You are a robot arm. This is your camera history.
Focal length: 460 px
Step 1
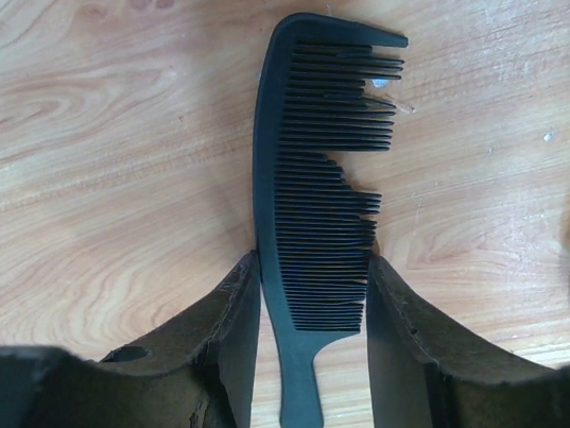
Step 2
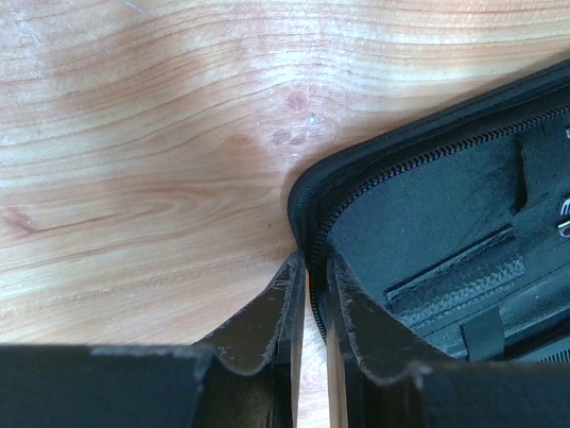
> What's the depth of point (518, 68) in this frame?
14.0 cm
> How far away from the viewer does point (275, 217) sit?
14.2 cm
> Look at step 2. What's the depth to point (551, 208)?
16.6 cm
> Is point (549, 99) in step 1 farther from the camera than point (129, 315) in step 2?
nope
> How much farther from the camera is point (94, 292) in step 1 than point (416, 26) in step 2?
4.3 cm
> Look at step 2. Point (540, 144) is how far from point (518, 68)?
2.8 cm
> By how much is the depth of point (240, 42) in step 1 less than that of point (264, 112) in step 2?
2.1 cm
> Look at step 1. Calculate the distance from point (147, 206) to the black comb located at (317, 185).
5.1 cm
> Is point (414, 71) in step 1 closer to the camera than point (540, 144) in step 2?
yep
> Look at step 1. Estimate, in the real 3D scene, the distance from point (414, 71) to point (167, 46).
5.7 cm
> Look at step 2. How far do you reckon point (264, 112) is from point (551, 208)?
11.7 cm
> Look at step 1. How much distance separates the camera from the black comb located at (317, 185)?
12.7 cm
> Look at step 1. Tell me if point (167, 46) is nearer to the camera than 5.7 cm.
nope
